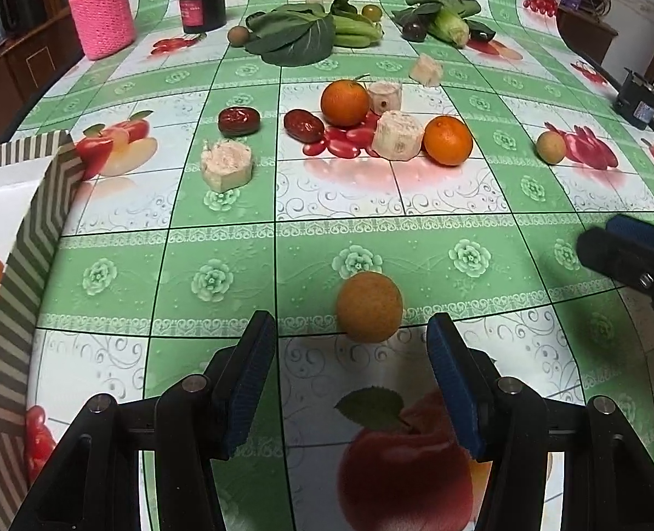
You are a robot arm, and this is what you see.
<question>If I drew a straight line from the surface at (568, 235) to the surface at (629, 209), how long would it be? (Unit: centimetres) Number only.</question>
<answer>10</answer>
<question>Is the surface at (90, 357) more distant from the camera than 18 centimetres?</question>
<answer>no</answer>
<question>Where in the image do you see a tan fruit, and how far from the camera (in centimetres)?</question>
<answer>(369, 307), 12 centimetres</answer>
